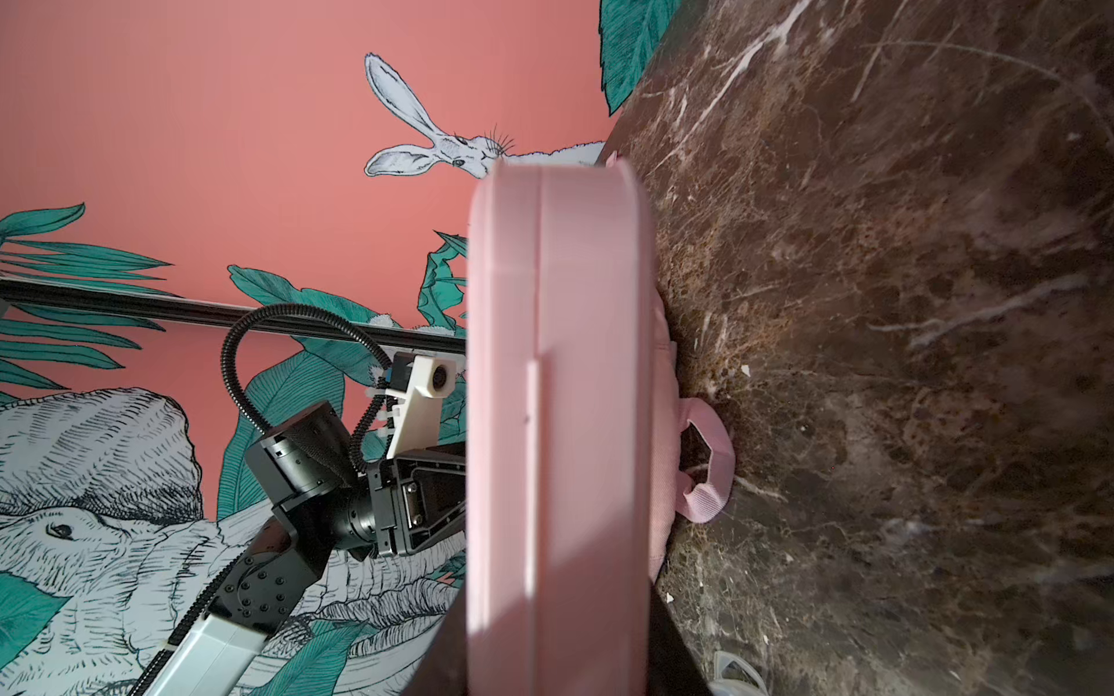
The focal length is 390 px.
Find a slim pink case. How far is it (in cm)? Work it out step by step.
Position in the image: (563, 233)
Edges: (469, 428), (650, 429)
Size in pixels = sqrt((650 - 469)^2 + (429 - 428)^2) = 181 px
Physical size ≈ 2.6 cm
Distance from the camera = focal length * physical size / size in pixels = 390 * 2.6 / 181 = 5.6 cm
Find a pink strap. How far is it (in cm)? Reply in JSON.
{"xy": [702, 499], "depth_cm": 23.5}
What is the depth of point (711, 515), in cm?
24.1
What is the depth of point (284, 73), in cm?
43.8
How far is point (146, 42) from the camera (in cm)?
40.2
